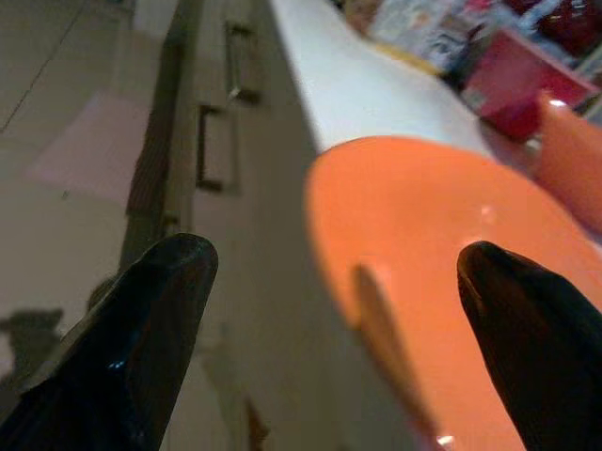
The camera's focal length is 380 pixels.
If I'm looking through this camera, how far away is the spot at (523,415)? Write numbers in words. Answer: seven centimetres
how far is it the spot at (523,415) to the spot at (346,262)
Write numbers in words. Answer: seven centimetres
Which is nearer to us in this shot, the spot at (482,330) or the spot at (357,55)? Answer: the spot at (482,330)
